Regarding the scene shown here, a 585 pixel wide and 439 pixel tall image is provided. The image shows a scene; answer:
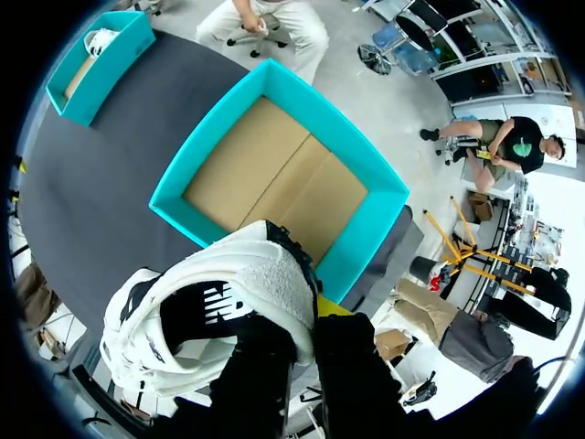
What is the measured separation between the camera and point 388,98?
130.8 centimetres

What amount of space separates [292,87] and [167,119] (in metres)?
0.281

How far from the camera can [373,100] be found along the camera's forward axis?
1.266 metres

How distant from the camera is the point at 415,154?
1497 mm

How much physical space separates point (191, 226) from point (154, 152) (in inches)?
8.73

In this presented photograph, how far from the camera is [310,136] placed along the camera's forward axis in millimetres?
400

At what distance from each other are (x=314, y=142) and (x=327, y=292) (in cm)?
33.0

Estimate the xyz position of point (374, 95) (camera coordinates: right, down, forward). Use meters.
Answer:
(0.557, -1.074, 1.259)

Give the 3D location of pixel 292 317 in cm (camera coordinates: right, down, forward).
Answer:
(-0.6, 4.0, 7.5)

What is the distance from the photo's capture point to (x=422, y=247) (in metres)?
1.741

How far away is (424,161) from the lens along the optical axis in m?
1.550

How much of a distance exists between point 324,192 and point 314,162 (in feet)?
0.242

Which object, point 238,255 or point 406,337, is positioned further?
point 406,337

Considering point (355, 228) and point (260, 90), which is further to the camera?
point (355, 228)

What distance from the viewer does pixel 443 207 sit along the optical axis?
1771mm

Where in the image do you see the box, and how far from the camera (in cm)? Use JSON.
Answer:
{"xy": [362, 234], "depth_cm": 40.8}

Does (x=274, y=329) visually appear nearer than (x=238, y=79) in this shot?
Yes

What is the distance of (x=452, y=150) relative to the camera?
1531 mm

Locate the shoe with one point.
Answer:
[215,315]
